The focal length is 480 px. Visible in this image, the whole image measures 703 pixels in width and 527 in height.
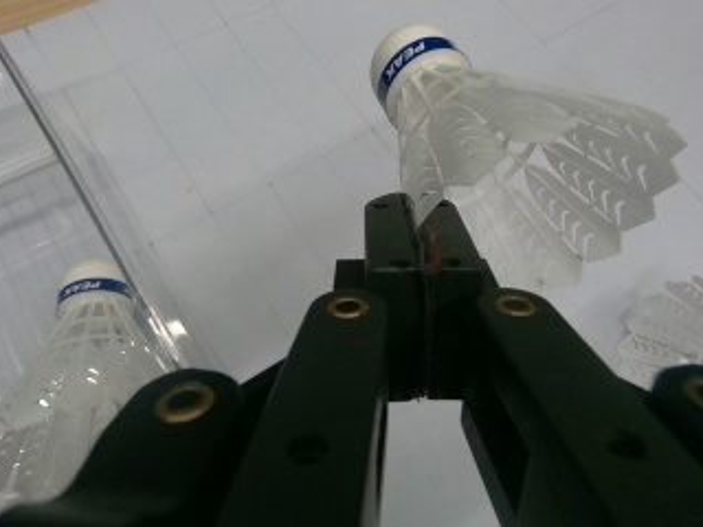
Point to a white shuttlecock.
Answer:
(497, 143)

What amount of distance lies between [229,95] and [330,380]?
0.22 metres

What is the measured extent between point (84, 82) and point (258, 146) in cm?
9.7

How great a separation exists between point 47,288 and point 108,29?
0.15 meters

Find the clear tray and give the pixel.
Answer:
(25, 99)

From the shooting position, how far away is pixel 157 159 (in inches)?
9.12

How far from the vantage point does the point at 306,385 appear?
6.3cm

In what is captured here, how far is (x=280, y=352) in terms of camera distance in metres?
0.20

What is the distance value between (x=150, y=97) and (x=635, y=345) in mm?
261

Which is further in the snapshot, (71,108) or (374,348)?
(71,108)

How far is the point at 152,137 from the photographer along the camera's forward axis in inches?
9.30

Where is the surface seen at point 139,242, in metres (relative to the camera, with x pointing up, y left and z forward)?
(0.009, 0.093, 0.215)

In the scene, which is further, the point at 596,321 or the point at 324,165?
the point at 324,165

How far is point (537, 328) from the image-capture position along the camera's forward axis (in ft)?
0.24

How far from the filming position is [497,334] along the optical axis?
0.07 metres

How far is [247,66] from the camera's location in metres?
0.26

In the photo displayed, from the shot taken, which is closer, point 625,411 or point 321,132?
point 625,411

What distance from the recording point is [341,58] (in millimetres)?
259

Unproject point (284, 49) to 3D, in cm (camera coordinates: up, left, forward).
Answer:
(11.6, 3.6, 26.0)
